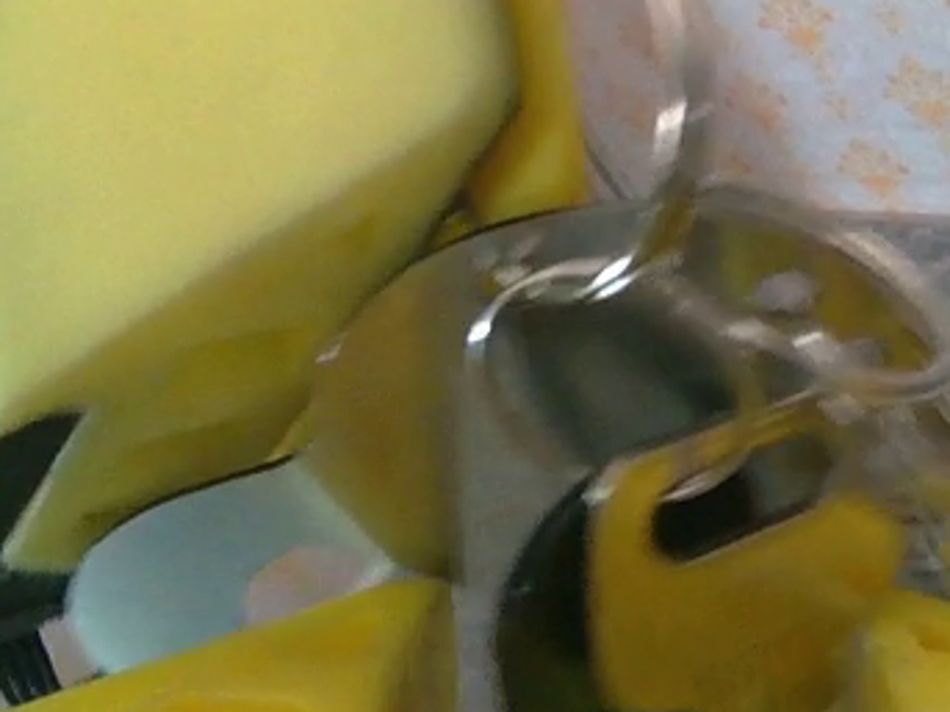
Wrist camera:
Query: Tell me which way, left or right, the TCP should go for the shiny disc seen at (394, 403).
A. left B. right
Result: A
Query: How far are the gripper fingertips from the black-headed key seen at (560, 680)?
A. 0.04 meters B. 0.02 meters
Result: B
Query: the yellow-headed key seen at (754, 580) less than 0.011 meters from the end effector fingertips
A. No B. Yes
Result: A
